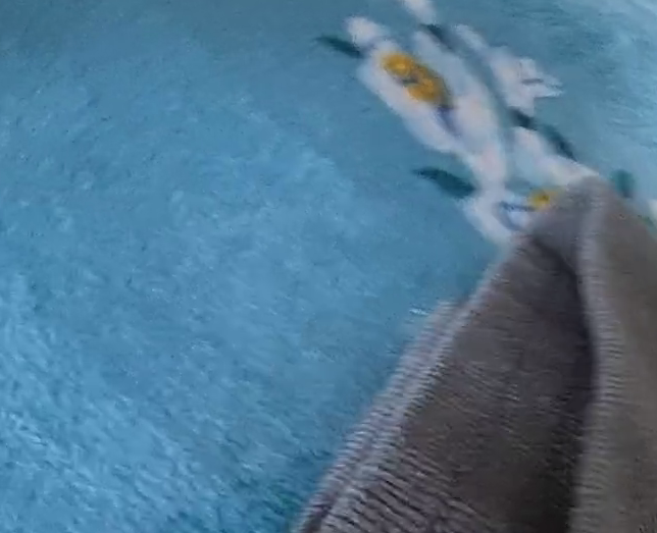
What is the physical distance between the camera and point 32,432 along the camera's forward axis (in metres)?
0.100

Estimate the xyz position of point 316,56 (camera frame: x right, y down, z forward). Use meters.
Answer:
(-0.006, -0.059, 0.171)

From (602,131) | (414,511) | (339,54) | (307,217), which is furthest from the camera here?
(602,131)

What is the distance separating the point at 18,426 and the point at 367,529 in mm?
64

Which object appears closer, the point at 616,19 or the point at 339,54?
the point at 339,54

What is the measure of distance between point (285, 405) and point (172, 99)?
0.076 metres

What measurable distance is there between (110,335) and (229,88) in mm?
69

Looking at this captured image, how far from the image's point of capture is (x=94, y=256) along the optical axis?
0.391ft

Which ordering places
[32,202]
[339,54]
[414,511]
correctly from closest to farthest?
[414,511], [32,202], [339,54]

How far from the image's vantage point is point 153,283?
123 mm

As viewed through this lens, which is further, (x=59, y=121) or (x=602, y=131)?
(x=602, y=131)

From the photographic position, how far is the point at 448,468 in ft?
0.322

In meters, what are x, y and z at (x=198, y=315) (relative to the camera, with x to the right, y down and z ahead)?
(-0.026, 0.009, 0.124)

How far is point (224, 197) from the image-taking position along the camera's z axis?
139mm

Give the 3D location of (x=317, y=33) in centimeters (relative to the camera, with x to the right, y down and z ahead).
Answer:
(-0.6, -6.9, 17.6)

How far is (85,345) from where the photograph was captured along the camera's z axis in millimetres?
111

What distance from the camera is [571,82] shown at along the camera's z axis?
9.15 inches

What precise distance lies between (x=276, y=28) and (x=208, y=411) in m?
0.108

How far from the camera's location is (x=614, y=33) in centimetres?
27.7

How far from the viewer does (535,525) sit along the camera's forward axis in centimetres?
9.5

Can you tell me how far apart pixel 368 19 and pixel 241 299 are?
0.351 feet

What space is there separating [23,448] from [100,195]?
52mm

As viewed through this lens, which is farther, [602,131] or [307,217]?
[602,131]
